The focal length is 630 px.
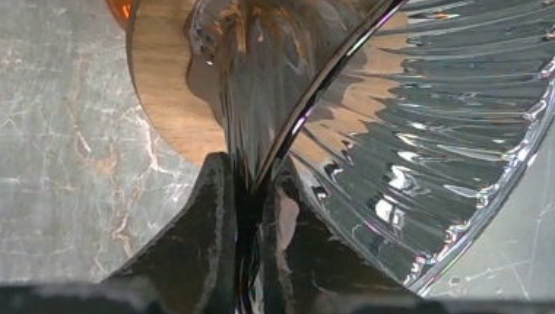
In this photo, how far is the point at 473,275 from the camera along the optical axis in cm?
50.6

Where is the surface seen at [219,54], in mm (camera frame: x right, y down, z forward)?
(-17, -31, 187)

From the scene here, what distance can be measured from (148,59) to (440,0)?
0.09 meters

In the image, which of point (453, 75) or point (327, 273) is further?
point (453, 75)

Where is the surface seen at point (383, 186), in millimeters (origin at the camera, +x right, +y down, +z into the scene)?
(31, 8, 188)

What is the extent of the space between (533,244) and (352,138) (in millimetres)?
384

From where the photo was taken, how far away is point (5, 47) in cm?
30.9

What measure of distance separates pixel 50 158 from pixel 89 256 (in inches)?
2.68

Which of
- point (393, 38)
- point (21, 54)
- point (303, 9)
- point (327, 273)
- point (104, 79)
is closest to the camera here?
point (327, 273)

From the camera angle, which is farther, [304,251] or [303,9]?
[303,9]

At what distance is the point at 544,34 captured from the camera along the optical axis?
0.519ft

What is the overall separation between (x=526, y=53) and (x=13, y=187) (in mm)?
277

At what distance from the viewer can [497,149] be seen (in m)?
0.18

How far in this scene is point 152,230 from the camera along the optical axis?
0.39 meters

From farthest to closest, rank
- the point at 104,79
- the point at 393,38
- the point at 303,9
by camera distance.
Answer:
the point at 104,79 → the point at 393,38 → the point at 303,9

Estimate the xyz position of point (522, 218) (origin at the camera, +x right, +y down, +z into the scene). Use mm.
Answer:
(189, 46, 503)

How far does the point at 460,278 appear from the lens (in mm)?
501

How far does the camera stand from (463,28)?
0.16 meters

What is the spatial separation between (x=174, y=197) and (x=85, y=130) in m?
0.07

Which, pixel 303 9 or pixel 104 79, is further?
pixel 104 79

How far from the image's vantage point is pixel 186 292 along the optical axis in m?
0.07

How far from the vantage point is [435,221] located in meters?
0.19
